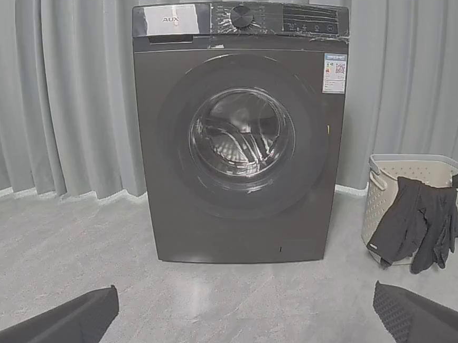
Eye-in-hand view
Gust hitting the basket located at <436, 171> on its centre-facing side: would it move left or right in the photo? right
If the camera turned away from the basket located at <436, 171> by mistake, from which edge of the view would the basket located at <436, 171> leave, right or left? right
